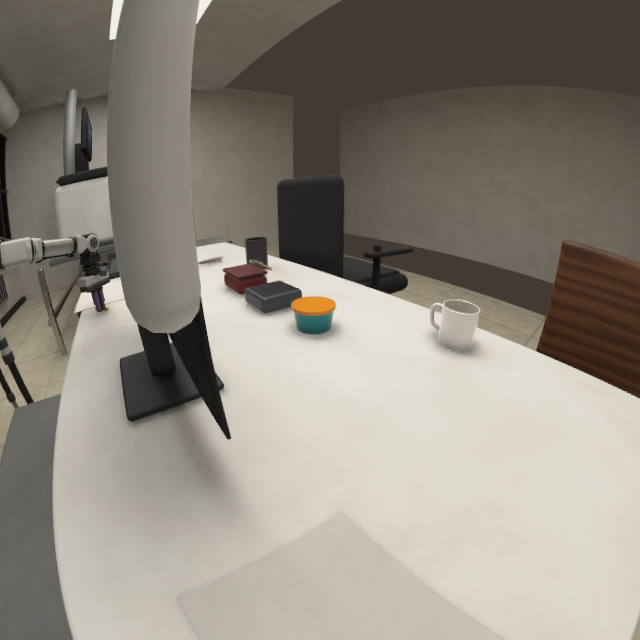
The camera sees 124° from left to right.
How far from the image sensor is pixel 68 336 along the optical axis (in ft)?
7.24

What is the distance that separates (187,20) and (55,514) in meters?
0.50

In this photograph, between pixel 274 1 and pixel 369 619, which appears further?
pixel 274 1

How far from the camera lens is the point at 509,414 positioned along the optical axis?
1.308ft

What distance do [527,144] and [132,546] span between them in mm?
5884

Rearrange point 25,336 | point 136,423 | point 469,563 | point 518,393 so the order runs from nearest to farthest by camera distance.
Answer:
point 469,563
point 136,423
point 518,393
point 25,336

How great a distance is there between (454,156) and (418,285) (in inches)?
129.10

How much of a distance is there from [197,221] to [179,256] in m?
5.80

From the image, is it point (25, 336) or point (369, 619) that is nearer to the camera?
point (369, 619)

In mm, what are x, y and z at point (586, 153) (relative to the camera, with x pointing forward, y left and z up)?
(2703, -4153, 2595)

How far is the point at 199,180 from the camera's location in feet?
15.93

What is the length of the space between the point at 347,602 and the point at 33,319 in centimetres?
455.0

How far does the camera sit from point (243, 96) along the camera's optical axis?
4640 millimetres

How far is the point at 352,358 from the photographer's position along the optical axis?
0.58 metres

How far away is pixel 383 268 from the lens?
164.1 cm

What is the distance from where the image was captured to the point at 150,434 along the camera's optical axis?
0.37m

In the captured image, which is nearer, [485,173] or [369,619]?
[369,619]

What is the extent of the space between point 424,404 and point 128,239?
45.1 centimetres

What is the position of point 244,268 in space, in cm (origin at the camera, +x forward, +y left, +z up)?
(98.2, 26.0, 17.7)

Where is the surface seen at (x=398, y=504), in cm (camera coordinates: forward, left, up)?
(28.1, -8.9, -21.0)

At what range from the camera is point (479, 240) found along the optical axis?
4849mm

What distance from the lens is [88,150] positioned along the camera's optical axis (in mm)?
2328

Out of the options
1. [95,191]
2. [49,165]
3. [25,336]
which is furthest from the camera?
[49,165]
